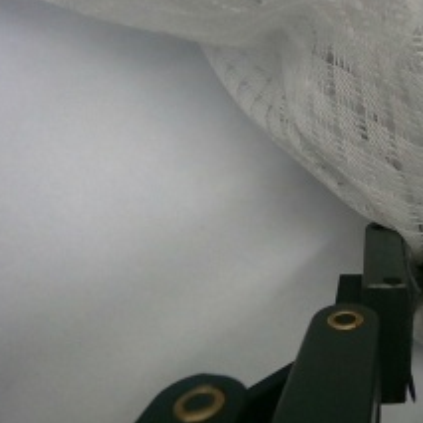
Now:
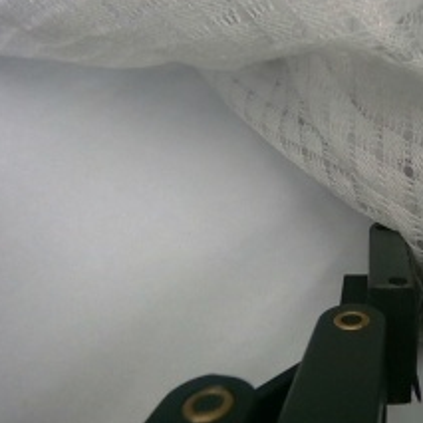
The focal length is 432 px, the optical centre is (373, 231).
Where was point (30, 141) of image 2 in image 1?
[26, 104]
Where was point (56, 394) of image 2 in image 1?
[37, 367]
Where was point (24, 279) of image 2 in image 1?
[9, 245]
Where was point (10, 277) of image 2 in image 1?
out of view
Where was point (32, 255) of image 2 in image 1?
[20, 221]
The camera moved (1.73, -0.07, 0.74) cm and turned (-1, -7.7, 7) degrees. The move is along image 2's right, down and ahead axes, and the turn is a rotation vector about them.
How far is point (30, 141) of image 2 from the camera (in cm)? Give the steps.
In image 1: (26, 104)
Lens distortion: small
Without the rotation = (26, 104) rotated by (1, 7.7, -7) degrees = (100, 144)
Disparity in x = 100 - 30 = 70 px
Pixels from centre = 100 - 373 = -273 px
Depth = (focal length * move right - pixels from centre * move ahead) / disparity = (432 * 1.73 - (-273) * 0.74) / 70 = (747.36 - (-202.02)) / 70 = 949.38 / 70 = 13.6 cm
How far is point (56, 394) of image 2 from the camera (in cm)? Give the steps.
In image 1: (37, 367)
Lens distortion: small
Without the rotation = (37, 367) rotated by (1, 7.7, -7) degrees = (139, 381)
Disparity in x = 139 - 56 = 83 px
Pixels from centre = 139 - 373 = -234 px
Depth = (focal length * move right - pixels from centre * move ahead) / disparity = (432 * 1.73 - (-234) * 0.74) / 83 = (747.36 - (-173.16)) / 83 = 920.52 / 83 = 11.1 cm
